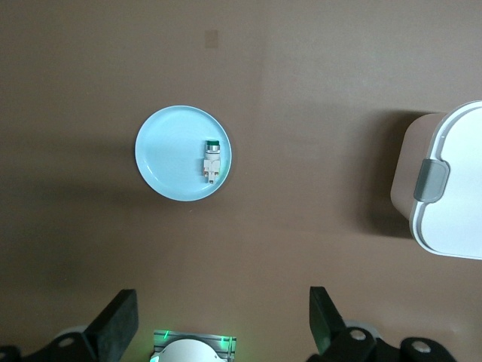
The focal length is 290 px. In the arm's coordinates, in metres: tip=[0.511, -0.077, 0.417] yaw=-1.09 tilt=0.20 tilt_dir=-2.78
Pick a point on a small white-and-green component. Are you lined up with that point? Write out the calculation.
Small white-and-green component: at (211, 162)
Where the gripper would land: (243, 154)
Offset right in the picture: about -0.059 m
Offset up in the picture: about -0.009 m
Picture right, in the arm's axes = (cos(yaw), sin(yaw)) = (cos(-1.09), sin(-1.09)) = (0.462, -0.887)
Picture up, in the arm's axes = (-sin(yaw), cos(yaw)) = (0.887, 0.462)
Move = offset right * picture right + offset up * picture up = -0.059 * (0.462, -0.887) + (-0.009) * (0.887, 0.462) = (-0.035, 0.048) m
Target = tip + move = (0.511, -0.077) + (-0.035, 0.048) = (0.476, -0.029) m
Distance to move = sqrt((-0.035)^2 + 0.048^2) = 0.059 m
Lined up (within 0.02 m)? 0.059 >= 0.02, so no
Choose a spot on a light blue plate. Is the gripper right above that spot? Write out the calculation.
Light blue plate: at (169, 158)
Where the gripper would land: (243, 154)
Offset right in the picture: about -0.145 m
Offset up in the picture: about -0.007 m
Picture right, in the arm's axes = (cos(yaw), sin(yaw)) = (cos(-1.09), sin(-1.09)) = (0.462, -0.887)
Picture up, in the arm's axes = (-sin(yaw), cos(yaw)) = (0.887, 0.462)
Move = offset right * picture right + offset up * picture up = -0.145 * (0.462, -0.887) + (-0.007) * (0.887, 0.462) = (-0.073, 0.125) m
Target = tip + move = (0.511, -0.077) + (-0.073, 0.125) = (0.438, 0.048) m
Distance to move = sqrt((-0.073)^2 + 0.125^2) = 0.145 m
Lined up (within 0.02 m)? 0.145 >= 0.02, so no
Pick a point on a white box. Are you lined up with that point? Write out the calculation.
White box: at (452, 188)
Where the gripper would land: (243, 154)
Offset right in the picture: about 0.316 m
Offset up in the picture: about -0.030 m
Picture right, in the arm's axes = (cos(yaw), sin(yaw)) = (cos(-1.09), sin(-1.09)) = (0.462, -0.887)
Picture up, in the arm's axes = (-sin(yaw), cos(yaw)) = (0.887, 0.462)
Move = offset right * picture right + offset up * picture up = 0.316 * (0.462, -0.887) + (-0.030) * (0.887, 0.462) = (0.119, -0.294) m
Target = tip + move = (0.511, -0.077) + (0.119, -0.294) = (0.630, -0.371) m
Distance to move = sqrt(0.119^2 + (-0.294)^2) = 0.317 m
Lined up (within 0.02 m)? 0.317 >= 0.02, so no
